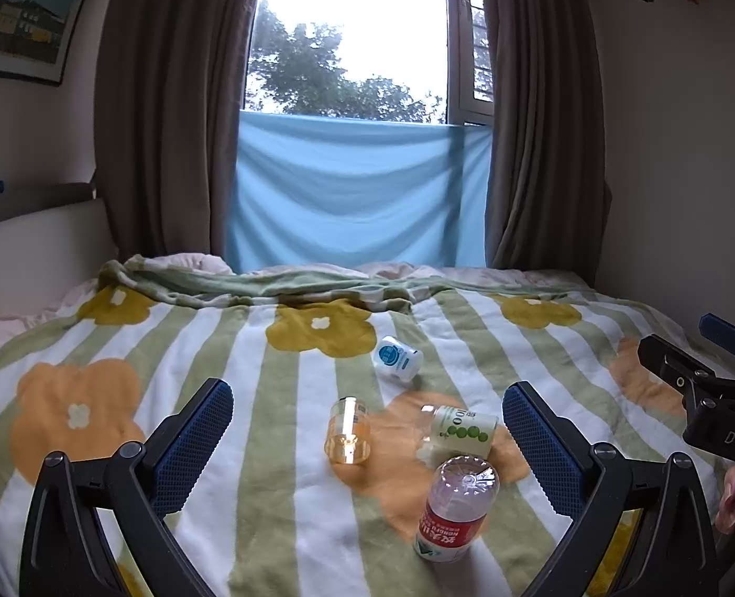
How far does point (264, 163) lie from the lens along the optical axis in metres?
1.110

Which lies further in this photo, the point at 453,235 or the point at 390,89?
the point at 453,235

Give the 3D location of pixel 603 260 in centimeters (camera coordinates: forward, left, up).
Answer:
(114.9, -105.2, 16.6)

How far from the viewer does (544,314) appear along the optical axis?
73.4 centimetres

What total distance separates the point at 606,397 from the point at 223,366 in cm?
72.3

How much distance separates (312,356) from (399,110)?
3.505 feet

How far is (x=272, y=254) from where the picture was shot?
4.084 feet

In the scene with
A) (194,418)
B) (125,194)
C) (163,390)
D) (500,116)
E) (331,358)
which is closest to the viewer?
(194,418)

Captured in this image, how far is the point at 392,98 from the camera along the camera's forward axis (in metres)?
1.139

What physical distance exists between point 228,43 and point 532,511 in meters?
1.400

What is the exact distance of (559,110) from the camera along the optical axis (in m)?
0.979

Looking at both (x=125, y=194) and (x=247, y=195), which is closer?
(x=125, y=194)

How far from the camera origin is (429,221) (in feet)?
4.284

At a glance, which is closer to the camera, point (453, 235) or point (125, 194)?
point (125, 194)

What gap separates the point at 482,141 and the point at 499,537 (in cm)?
137.4

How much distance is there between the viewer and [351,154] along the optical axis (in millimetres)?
1158

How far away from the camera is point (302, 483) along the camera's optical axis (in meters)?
0.347

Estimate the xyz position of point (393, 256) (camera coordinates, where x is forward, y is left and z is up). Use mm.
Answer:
(1328, -106, 173)

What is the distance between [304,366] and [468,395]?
30.0 cm

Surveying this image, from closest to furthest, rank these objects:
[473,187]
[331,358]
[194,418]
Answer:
[194,418] → [331,358] → [473,187]

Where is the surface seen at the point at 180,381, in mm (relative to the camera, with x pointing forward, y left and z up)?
(486, 328, -147)

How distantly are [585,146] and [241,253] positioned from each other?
1549mm

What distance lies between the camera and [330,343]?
65.9cm
